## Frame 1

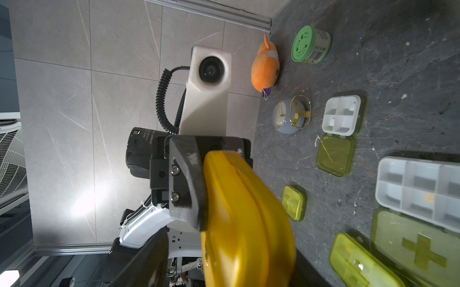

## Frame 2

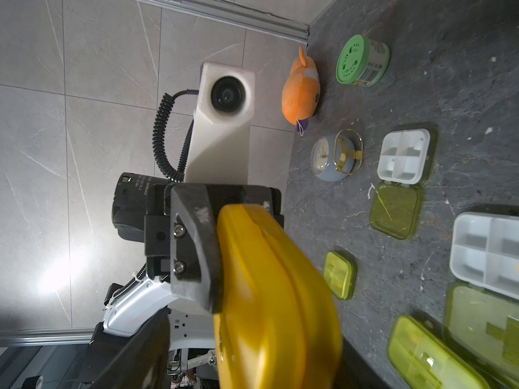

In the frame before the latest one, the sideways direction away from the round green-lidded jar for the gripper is left.
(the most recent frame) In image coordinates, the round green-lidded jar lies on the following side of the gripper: right.
